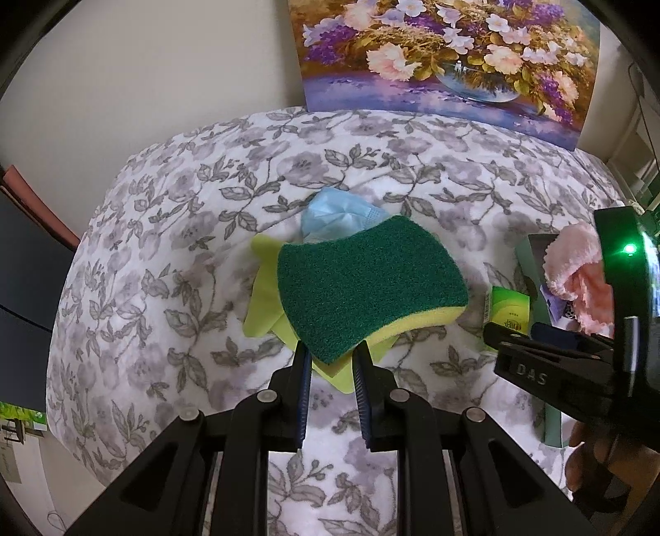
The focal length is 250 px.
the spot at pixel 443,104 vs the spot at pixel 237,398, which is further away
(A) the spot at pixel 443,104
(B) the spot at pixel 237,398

(A)

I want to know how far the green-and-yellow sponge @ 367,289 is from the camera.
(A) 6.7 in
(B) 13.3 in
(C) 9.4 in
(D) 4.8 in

(D)

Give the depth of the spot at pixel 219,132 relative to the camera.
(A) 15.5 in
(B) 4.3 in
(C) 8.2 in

(A)

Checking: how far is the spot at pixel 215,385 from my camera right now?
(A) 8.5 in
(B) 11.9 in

(A)

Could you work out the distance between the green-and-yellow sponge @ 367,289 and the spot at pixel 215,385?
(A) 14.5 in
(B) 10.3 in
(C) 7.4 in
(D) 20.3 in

(C)

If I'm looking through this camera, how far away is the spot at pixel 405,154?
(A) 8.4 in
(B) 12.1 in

(B)

